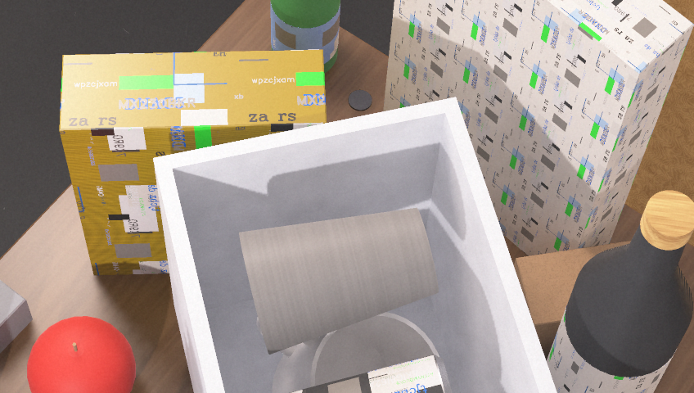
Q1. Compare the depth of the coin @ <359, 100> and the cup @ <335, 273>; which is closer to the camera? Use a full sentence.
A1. Of the cup @ <335, 273> and the coin @ <359, 100>, the one nearer the lens is the cup.

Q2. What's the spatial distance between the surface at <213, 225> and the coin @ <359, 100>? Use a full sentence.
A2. The estimated distance from the coin @ <359, 100> to the surface at <213, 225> is 25 cm.

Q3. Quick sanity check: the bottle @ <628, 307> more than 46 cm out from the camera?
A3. yes

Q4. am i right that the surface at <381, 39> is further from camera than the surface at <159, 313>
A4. yes

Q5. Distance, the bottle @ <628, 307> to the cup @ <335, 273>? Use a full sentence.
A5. A straight line from the bottle @ <628, 307> to the cup @ <335, 273> would be 18 cm long.

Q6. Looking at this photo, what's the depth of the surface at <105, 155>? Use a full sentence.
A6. The distance from the camera to the surface at <105, 155> comes out to 105 cm.

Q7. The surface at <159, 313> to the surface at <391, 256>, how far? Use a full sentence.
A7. The surface at <159, 313> and the surface at <391, 256> sit about 28 cm from each other.

